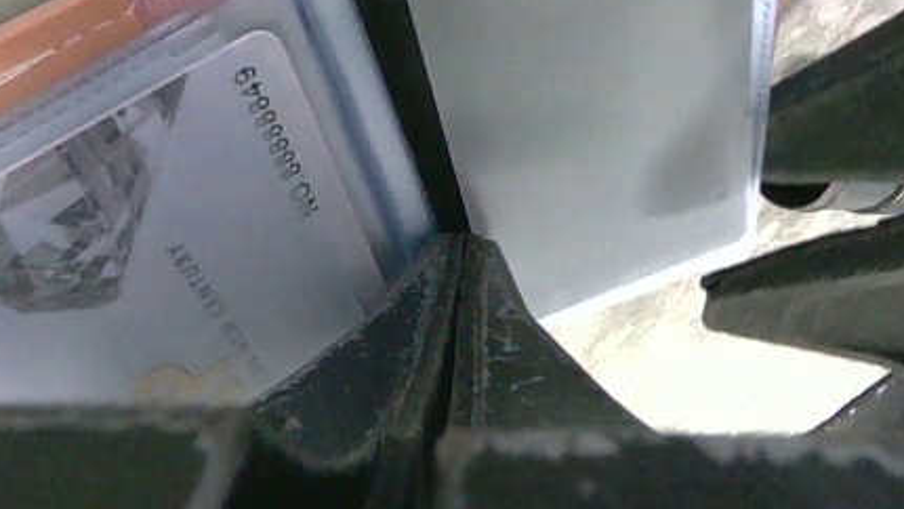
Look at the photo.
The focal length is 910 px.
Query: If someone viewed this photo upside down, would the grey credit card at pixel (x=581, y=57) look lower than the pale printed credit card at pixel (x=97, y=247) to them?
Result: yes
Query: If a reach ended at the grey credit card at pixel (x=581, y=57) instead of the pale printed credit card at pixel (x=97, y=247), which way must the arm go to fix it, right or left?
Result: left
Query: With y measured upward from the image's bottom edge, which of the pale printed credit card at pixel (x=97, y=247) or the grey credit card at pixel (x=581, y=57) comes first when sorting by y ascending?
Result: the pale printed credit card
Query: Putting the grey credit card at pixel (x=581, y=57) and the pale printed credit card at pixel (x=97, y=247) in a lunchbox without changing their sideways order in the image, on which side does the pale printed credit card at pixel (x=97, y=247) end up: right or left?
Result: left
